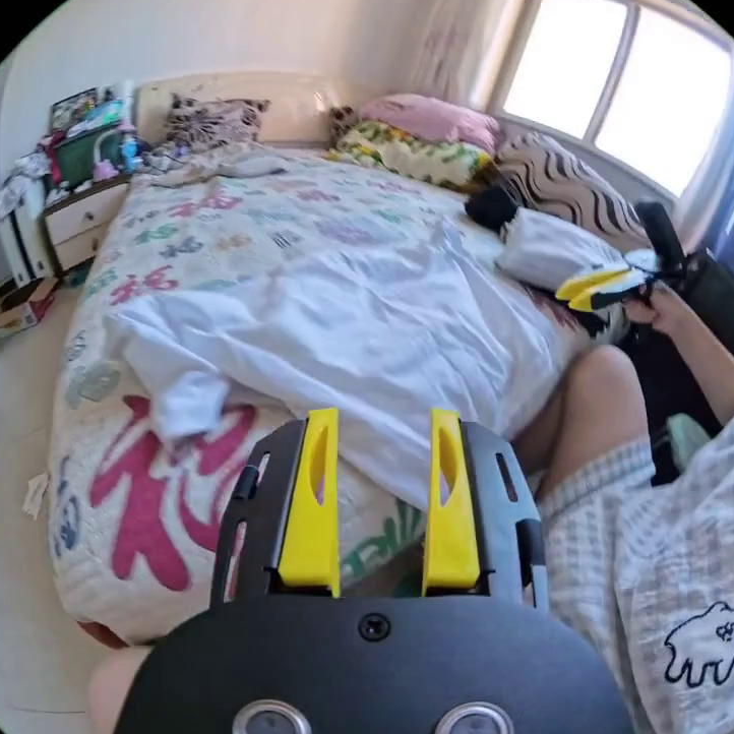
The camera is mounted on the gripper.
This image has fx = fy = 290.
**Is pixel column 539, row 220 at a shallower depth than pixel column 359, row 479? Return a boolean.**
false

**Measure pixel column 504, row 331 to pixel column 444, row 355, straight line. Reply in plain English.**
13.1 centimetres or so.

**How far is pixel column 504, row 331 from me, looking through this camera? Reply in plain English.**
That's 38.0 centimetres.

